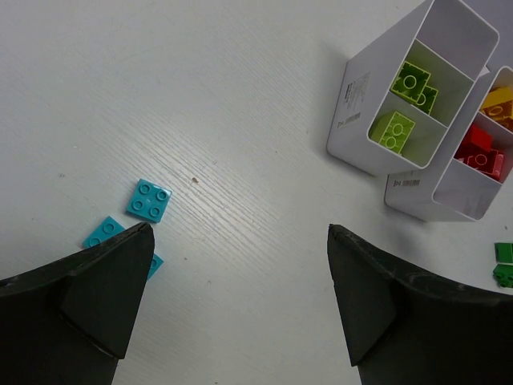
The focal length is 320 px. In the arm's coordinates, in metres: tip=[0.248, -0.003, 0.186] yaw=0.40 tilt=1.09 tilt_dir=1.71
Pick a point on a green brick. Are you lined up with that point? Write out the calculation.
Green brick: at (390, 130)
Going straight down, the gripper lands at: (168, 237)
Offset right in the picture ≈ 0.227 m
Offset up in the picture ≈ 0.119 m
Picture right, in the arm's axes = (cos(yaw), sin(yaw)) = (cos(0.40), sin(0.40)) = (0.921, 0.389)
Picture up, in the arm's axes = (-sin(yaw), cos(yaw)) = (-0.389, 0.921)
Move = offset right × picture right + offset up × picture up = 0.227 × (0.921, 0.389) + 0.119 × (-0.389, 0.921) = (0.163, 0.198) m
Target = tip + move = (0.248, -0.003) + (0.163, 0.198) = (0.411, 0.195) m
Distance to move = √(0.163² + 0.198²) = 0.256 m
Lined up (within 0.02 m)? 0.256 ≥ 0.02, so no
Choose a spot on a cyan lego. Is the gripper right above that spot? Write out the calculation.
Cyan lego: at (150, 198)
Going straight down, the gripper lands at: (168, 237)
Offset right in the picture ≈ -0.020 m
Offset up in the picture ≈ 0.035 m
Picture right, in the arm's axes = (cos(yaw), sin(yaw)) = (cos(0.40), sin(0.40)) = (0.921, 0.389)
Picture up, in the arm's axes = (-sin(yaw), cos(yaw)) = (-0.389, 0.921)
Move = offset right × picture right + offset up × picture up = -0.020 × (0.921, 0.389) + 0.035 × (-0.389, 0.921) = (-0.032, 0.024) m
Target = tip + move = (0.248, -0.003) + (-0.032, 0.024) = (0.216, 0.021) m
Distance to move = √((-0.032)² + 0.024²) = 0.040 m
Lined up (within 0.02 m)? 0.040 ≥ 0.02, so no
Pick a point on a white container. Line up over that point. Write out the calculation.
White container: at (442, 36)
Going straight down, the gripper lands at: (168, 237)
Offset right in the picture ≈ 0.273 m
Offset up in the picture ≈ 0.222 m
Picture right, in the arm's axes = (cos(yaw), sin(yaw)) = (cos(0.40), sin(0.40)) = (0.921, 0.389)
Picture up, in the arm's axes = (-sin(yaw), cos(yaw)) = (-0.389, 0.921)
Move = offset right × picture right + offset up × picture up = 0.273 × (0.921, 0.389) + 0.222 × (-0.389, 0.921) = (0.165, 0.311) m
Target = tip + move = (0.248, -0.003) + (0.165, 0.311) = (0.413, 0.308) m
Distance to move = √(0.165² + 0.311²) = 0.352 m
Lined up before the move (within 0.02 m)? 0.352 ≥ 0.02, so no
